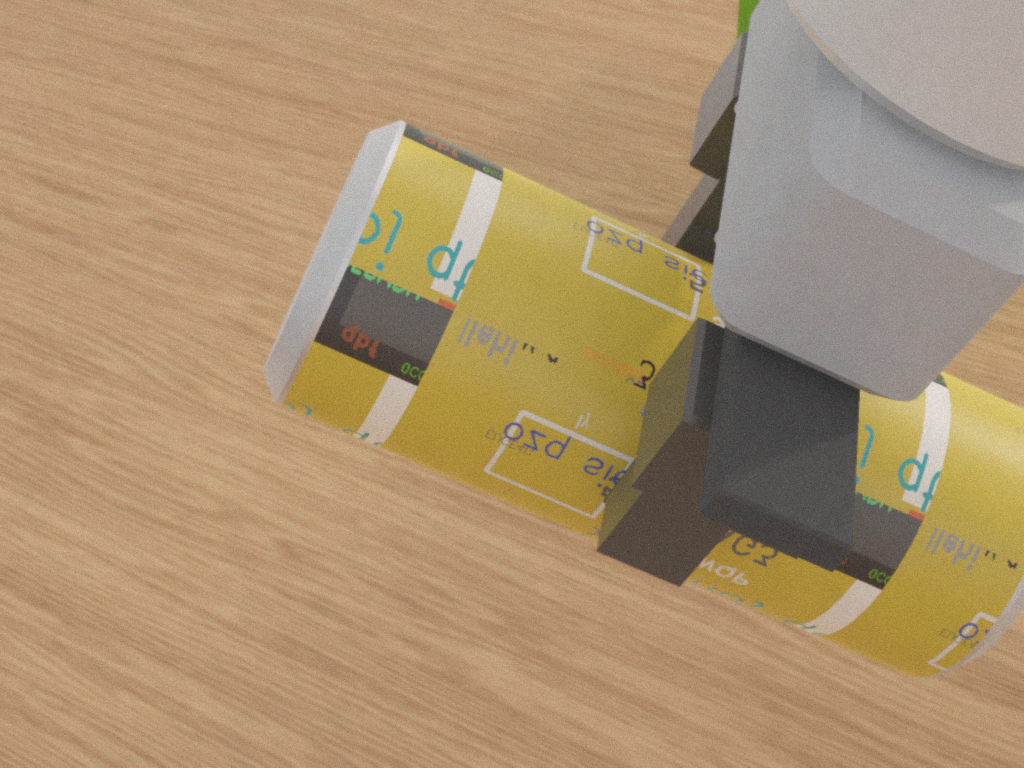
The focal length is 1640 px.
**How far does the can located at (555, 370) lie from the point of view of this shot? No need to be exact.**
roughly 26 cm

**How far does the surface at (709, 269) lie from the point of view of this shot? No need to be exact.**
roughly 28 cm

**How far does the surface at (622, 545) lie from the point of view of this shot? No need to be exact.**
roughly 26 cm

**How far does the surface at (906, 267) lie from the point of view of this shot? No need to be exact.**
roughly 21 cm

